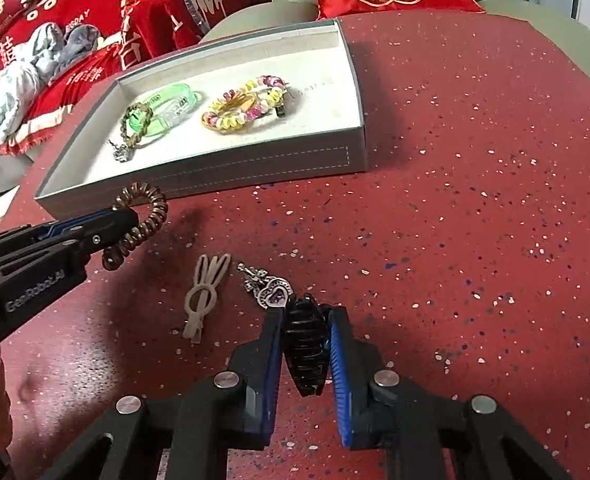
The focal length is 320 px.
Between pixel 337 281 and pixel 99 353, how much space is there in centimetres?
15.4

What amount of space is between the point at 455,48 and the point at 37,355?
493 millimetres

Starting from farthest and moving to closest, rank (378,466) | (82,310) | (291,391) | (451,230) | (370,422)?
1. (82,310)
2. (451,230)
3. (291,391)
4. (378,466)
5. (370,422)

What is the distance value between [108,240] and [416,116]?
0.230m

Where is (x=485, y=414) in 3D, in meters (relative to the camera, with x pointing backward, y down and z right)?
(-0.056, 0.040, 0.043)

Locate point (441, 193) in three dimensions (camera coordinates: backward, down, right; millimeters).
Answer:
(-181, -28, 90)

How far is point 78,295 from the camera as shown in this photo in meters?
0.198

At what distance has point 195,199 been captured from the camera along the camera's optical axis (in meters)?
0.222

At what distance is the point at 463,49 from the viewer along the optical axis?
0.278m

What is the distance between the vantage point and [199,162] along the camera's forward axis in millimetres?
196

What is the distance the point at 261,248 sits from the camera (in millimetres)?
187

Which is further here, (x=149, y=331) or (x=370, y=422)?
(x=149, y=331)

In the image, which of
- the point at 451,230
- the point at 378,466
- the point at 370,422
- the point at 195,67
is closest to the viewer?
the point at 370,422

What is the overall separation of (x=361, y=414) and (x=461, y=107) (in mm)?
248

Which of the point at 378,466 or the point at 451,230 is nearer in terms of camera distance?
the point at 378,466

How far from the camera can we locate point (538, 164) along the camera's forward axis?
176 millimetres

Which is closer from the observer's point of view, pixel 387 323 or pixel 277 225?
pixel 387 323

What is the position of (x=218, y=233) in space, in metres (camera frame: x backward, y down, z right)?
(-0.200, -0.004, -0.048)

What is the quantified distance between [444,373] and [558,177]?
0.529 ft

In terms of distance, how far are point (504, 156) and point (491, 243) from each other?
0.077m

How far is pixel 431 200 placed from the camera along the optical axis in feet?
0.591

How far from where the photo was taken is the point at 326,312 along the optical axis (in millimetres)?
109

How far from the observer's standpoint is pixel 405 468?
0.149 ft
